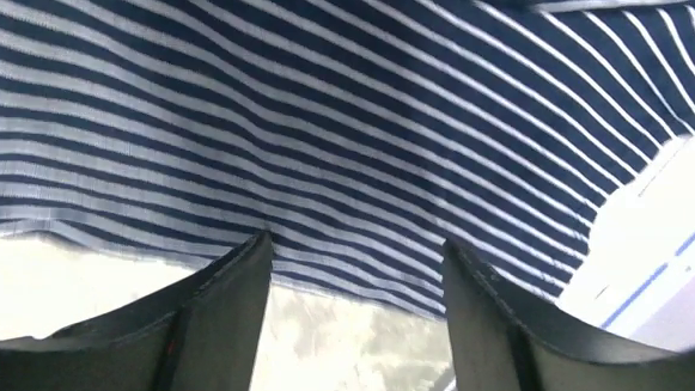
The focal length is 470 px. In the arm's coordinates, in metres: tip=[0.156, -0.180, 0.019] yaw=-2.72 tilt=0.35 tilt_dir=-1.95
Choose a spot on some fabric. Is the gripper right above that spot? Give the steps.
Fabric: pixel (365, 81)
Spot straight below the gripper: (349, 222)
Error right in the picture ≈ 0.006 m
Error up in the picture ≈ 0.051 m
Picture right, in the arm's axes = (cos(yaw), sin(yaw)) = (cos(-2.72), sin(-2.72)) = (-0.912, -0.409)
Picture up, in the arm's axes = (-sin(yaw), cos(yaw)) = (0.409, -0.912)
Move = error right × picture right + error up × picture up = 0.006 × (-0.912, -0.409) + 0.051 × (0.409, -0.912) = (0.015, -0.049) m
New position = tip + move = (0.156, -0.180) + (0.015, -0.049) = (0.171, -0.229) m
Distance to move = √(0.015² + (-0.049)²) = 0.051 m
Lined up (within 0.02 m)? 0.051 ≥ 0.02, so no
